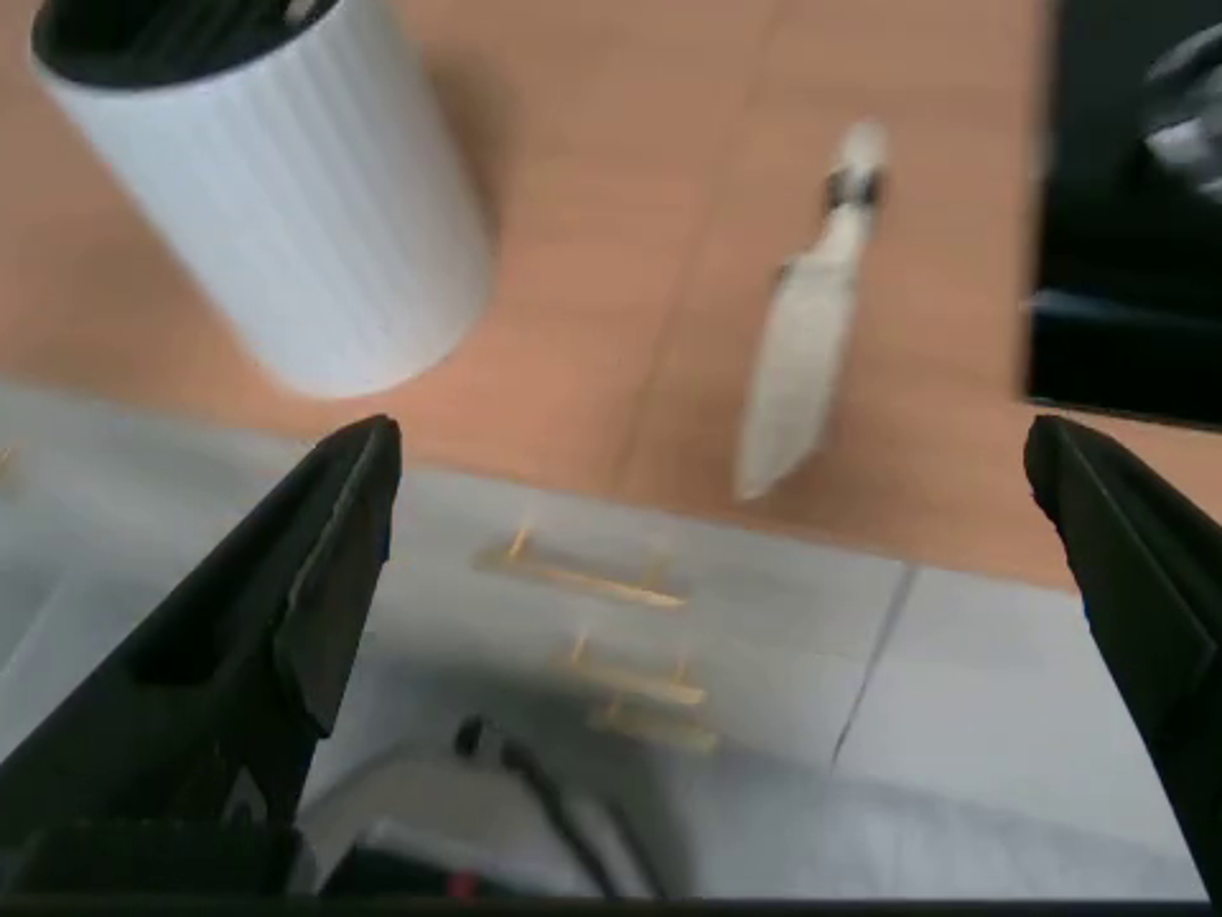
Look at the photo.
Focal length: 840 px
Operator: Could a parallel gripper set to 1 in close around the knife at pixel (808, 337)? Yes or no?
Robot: no
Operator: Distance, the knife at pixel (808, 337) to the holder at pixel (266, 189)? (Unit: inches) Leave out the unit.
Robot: 10.8
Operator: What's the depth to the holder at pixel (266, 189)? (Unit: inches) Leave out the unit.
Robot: 13.5
